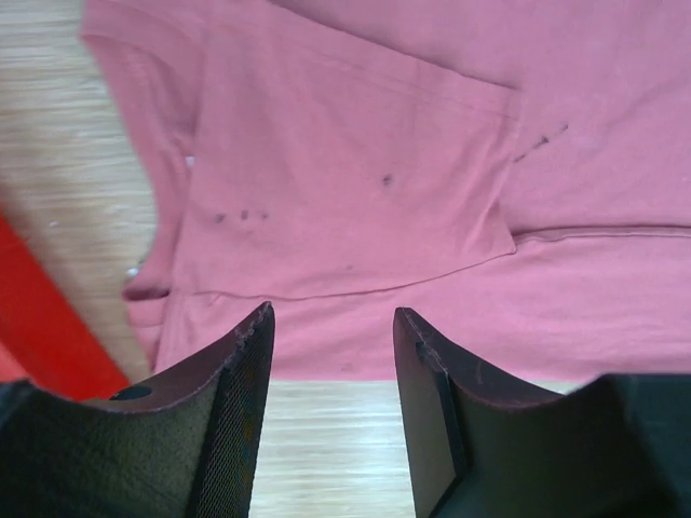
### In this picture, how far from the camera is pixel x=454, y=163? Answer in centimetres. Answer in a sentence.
The distance from the camera to pixel x=454, y=163 is 25.9 cm.

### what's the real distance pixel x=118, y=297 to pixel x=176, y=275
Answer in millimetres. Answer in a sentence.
The estimated distance from pixel x=176, y=275 to pixel x=118, y=297 is 48 mm.

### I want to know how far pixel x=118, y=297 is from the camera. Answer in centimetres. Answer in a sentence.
Measured from the camera, pixel x=118, y=297 is 30.0 cm away.

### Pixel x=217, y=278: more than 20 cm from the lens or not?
yes

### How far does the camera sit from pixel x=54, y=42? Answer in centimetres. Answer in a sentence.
The depth of pixel x=54, y=42 is 23.9 cm.

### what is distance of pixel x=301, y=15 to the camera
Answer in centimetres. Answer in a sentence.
The depth of pixel x=301, y=15 is 23.0 cm.

